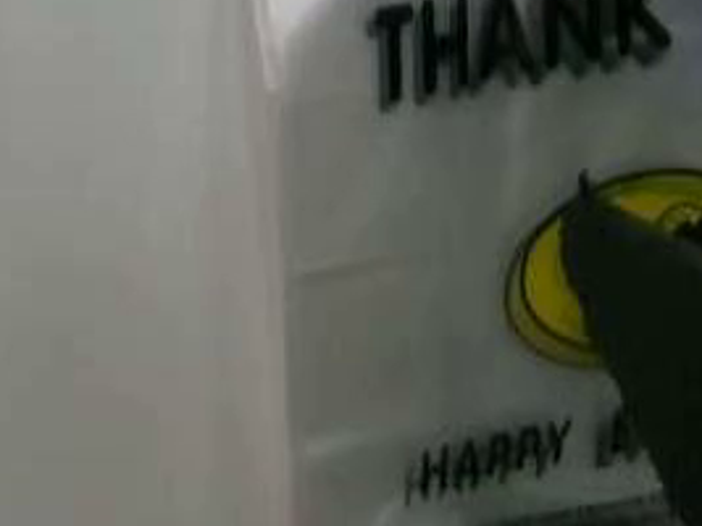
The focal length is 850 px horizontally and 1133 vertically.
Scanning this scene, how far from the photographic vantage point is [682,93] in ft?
1.308

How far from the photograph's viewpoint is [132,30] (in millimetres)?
348

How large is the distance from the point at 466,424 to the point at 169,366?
13.1 cm

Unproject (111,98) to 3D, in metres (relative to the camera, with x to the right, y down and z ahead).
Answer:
(-0.101, -0.052, 0.349)

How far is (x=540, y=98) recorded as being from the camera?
1.273ft

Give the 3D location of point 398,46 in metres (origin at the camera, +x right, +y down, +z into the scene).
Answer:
(0.017, -0.066, 0.354)

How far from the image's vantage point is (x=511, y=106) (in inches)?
15.17

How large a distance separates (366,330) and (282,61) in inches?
3.68

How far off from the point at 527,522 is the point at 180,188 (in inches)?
7.43

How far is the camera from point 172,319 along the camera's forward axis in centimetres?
37.2

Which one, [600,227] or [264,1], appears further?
[264,1]

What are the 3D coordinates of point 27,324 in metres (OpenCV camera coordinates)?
(-0.139, 0.021, 0.350)

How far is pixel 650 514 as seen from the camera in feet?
1.371

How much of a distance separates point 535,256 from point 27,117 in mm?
224

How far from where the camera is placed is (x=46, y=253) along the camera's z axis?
0.348 metres

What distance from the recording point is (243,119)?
37.0 cm

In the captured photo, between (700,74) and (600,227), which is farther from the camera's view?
(700,74)

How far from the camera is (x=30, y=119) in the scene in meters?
0.338

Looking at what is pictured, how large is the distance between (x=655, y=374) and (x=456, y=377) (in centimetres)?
27.7

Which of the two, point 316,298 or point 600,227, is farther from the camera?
point 316,298
